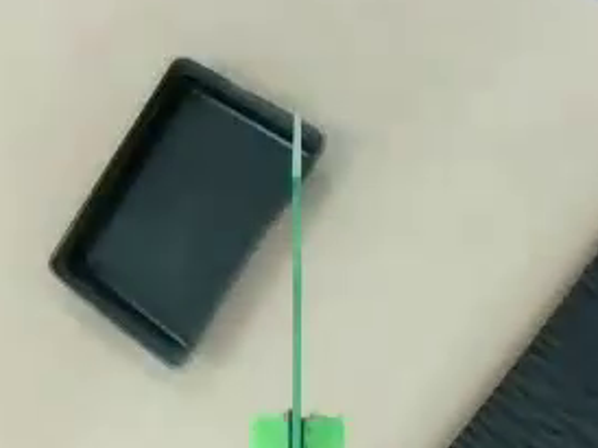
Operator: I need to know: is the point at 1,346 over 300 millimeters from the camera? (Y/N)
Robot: Y
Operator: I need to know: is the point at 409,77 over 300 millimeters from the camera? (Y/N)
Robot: Y
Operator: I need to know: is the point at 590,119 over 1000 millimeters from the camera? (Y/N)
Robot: N
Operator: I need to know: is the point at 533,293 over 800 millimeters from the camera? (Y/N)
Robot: N
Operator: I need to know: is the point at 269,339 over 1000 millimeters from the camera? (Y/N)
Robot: N
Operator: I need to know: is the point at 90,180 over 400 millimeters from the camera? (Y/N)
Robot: Y
